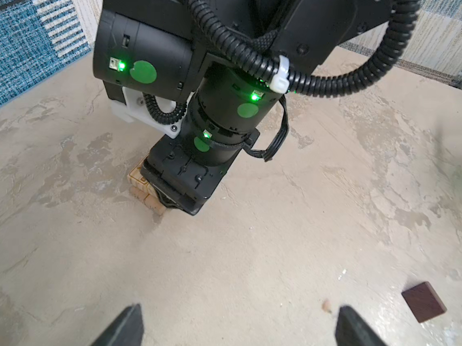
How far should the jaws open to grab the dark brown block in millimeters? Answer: 31
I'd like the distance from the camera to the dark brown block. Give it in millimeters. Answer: 299
